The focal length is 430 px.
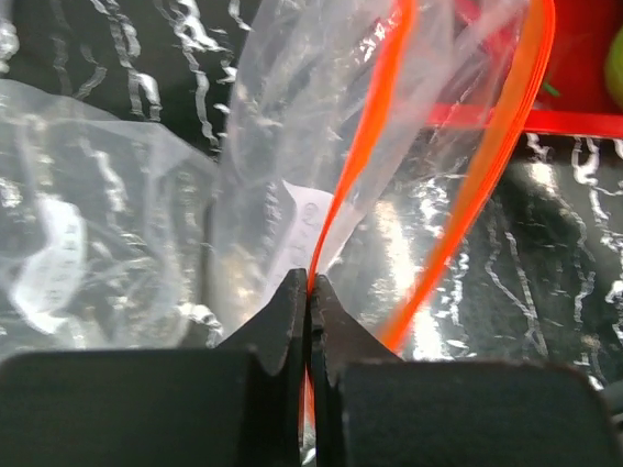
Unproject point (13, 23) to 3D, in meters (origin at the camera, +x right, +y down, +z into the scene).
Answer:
(-0.245, -0.173, 0.350)

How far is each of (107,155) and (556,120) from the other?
1.106 ft

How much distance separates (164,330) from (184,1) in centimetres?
27.2

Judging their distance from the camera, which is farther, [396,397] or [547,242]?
[547,242]

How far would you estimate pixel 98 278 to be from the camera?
0.361 meters

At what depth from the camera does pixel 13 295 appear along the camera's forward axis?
0.341 m

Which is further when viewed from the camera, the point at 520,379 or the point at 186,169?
the point at 186,169

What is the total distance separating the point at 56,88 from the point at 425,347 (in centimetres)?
37.6

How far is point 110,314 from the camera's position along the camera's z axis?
14.26 inches

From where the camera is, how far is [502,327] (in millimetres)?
357

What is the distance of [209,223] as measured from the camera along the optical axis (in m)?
0.357

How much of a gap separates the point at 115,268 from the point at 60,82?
6.31 inches

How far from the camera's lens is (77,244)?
1.160 ft

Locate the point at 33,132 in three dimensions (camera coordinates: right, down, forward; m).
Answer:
(-0.231, -0.084, 0.354)

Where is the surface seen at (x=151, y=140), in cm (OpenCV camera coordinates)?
(-13.2, -7.7, 35.3)

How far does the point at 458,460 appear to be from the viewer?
30 millimetres

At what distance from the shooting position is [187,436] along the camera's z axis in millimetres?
31

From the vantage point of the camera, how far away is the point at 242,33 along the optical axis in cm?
34.7

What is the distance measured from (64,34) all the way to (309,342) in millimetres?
374

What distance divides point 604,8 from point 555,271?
0.215 meters

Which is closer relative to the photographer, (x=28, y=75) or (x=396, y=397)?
(x=396, y=397)
